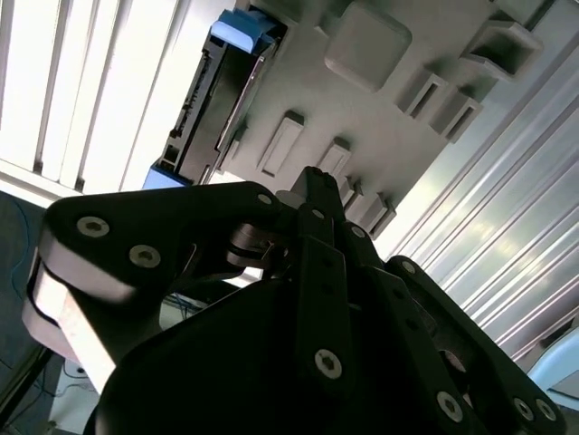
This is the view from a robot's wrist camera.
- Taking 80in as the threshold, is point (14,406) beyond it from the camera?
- no
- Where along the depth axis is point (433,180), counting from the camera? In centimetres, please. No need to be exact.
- ~34cm
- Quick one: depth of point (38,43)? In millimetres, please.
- ~283mm
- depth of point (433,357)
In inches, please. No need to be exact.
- ~3in
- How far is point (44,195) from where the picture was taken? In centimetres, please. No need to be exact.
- ~36cm
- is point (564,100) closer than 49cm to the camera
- yes
